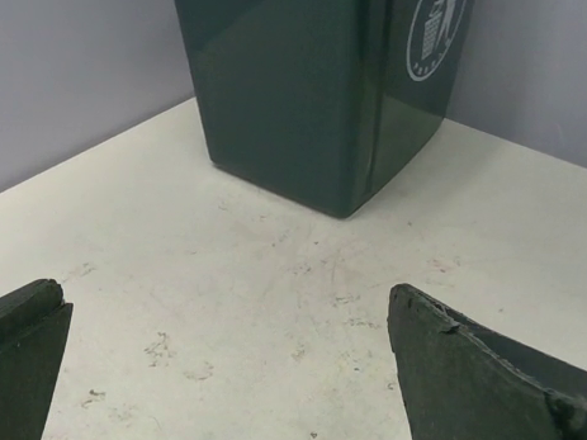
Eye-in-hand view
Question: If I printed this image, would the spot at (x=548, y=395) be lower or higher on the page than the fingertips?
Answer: lower

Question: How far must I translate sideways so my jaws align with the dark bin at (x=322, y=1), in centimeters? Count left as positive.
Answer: -6.6

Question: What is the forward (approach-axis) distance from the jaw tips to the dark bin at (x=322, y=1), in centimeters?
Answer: 34.8

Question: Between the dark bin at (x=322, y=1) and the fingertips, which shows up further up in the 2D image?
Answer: the dark bin at (x=322, y=1)

